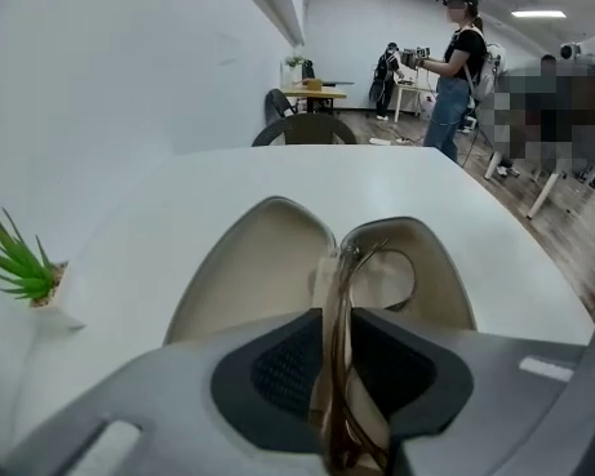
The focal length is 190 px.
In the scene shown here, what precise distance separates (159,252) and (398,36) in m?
5.384

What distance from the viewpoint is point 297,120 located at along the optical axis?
98.6 cm

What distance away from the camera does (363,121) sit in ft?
10.365

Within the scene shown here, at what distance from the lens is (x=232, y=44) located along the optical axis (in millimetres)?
577

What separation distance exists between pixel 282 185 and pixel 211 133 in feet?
1.568

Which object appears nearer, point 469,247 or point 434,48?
point 469,247

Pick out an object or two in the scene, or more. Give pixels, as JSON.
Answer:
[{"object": "beige clamshell glasses case", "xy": [261, 261]}]

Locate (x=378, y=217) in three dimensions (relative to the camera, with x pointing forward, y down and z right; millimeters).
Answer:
(214, -23, 95)

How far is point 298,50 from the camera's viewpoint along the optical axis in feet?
9.267

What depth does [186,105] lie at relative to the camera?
425mm

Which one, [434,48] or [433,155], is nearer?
[433,155]

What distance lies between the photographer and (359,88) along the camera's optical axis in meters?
3.493

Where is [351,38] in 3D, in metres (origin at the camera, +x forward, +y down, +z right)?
(2.718, -4.175, 0.930)

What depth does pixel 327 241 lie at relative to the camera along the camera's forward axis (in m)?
0.175

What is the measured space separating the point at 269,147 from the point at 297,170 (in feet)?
0.432

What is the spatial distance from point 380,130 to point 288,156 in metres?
3.242

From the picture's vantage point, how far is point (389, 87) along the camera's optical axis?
9.736 ft

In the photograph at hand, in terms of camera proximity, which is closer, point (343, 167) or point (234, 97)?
point (343, 167)
